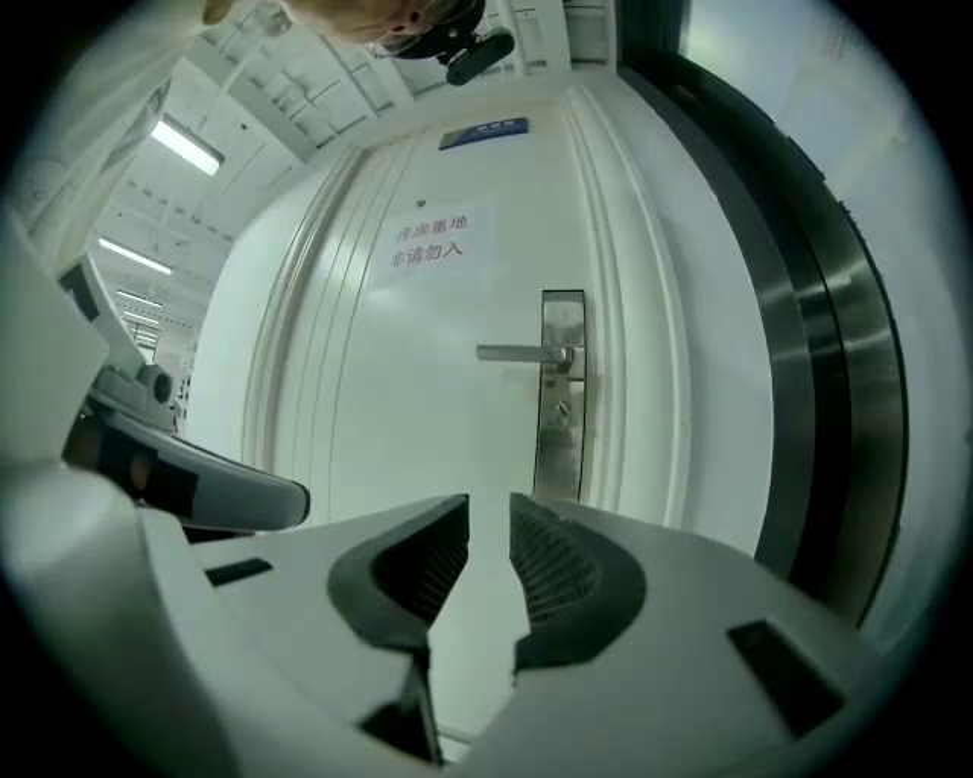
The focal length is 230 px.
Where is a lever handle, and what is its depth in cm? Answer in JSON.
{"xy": [520, 356], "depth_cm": 31.1}
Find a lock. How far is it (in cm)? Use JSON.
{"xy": [566, 411], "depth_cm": 32.6}
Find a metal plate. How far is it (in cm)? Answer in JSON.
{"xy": [563, 462], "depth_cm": 31.7}
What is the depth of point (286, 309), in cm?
55.5
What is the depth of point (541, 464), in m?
0.326
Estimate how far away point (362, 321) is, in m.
0.478
